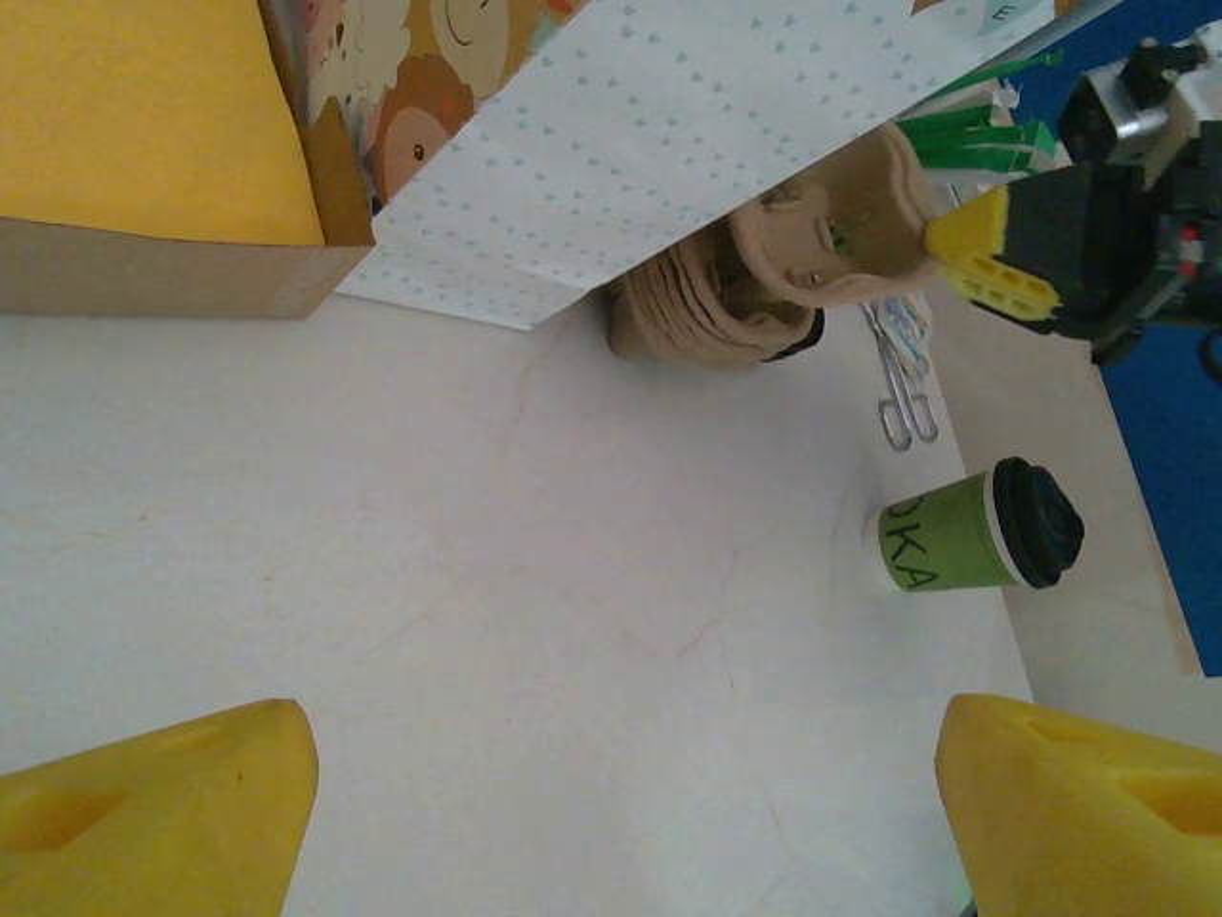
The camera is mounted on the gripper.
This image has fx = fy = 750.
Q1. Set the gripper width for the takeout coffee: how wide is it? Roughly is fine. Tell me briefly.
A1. Close to 7 cm.

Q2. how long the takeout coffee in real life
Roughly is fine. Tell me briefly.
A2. Estimated 13 cm.

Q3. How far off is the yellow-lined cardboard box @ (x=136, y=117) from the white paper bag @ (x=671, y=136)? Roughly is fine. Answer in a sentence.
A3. I'd say 18 cm.

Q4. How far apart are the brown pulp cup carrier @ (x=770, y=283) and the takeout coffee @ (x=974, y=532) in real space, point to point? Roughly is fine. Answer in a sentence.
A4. That's roughly 26 cm.

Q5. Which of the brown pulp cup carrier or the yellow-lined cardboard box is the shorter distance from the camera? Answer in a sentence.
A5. The yellow-lined cardboard box is closer to the camera.

